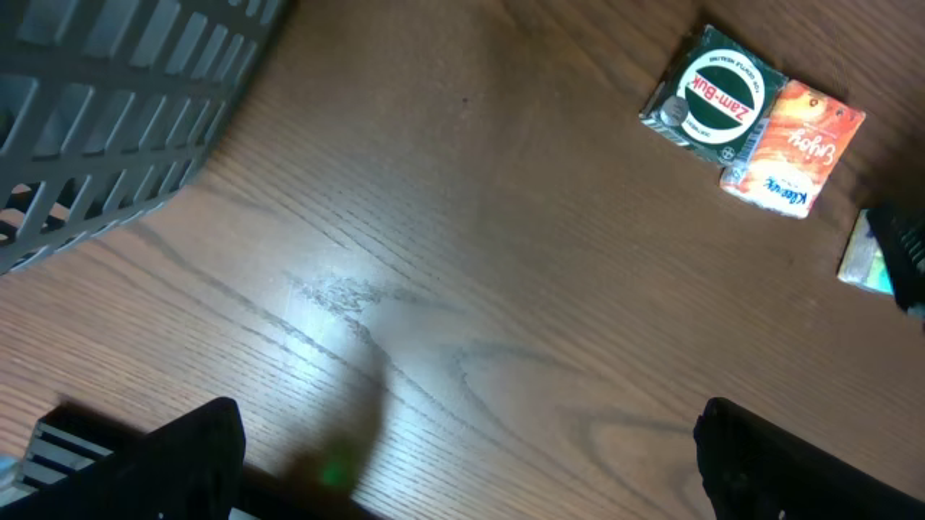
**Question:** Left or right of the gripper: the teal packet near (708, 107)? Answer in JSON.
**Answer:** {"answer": "right"}

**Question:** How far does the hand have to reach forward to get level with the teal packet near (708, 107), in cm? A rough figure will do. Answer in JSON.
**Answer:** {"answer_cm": 23}

